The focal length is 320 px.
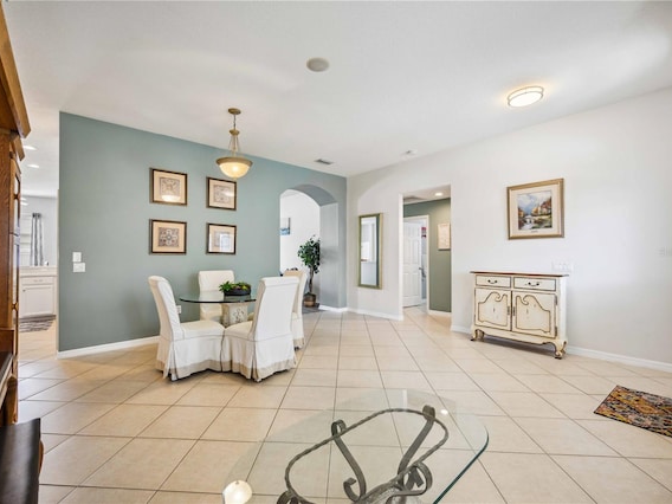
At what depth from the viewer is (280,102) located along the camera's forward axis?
3474 mm

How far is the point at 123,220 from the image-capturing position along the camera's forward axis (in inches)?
158

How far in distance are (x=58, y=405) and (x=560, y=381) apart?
4334 mm

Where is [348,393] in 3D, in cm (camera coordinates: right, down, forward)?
(10, 119, 269)

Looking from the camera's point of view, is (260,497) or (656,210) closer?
(260,497)

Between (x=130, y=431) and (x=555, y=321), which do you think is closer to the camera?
(x=130, y=431)

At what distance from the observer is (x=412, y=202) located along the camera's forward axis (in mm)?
7184

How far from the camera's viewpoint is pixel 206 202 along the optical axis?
477 centimetres

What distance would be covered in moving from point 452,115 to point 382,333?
3.14 metres

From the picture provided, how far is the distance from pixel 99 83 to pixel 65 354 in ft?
9.80

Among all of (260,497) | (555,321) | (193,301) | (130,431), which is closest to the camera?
(260,497)

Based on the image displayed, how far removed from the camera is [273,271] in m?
5.48

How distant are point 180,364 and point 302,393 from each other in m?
1.21

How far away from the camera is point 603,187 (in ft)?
12.4

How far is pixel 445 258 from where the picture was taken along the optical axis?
6533 millimetres

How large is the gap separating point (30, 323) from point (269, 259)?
4.33 meters

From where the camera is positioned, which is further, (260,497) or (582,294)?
(582,294)

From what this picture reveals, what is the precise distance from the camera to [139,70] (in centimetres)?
281

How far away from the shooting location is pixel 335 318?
600cm

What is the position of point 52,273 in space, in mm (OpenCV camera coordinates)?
(-5523, 428, 5987)

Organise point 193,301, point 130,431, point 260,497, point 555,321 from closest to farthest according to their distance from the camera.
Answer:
point 260,497 < point 130,431 < point 193,301 < point 555,321

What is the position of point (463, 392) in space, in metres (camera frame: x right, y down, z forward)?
(1.08, 1.20, 2.79)

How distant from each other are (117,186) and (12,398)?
3.08 meters
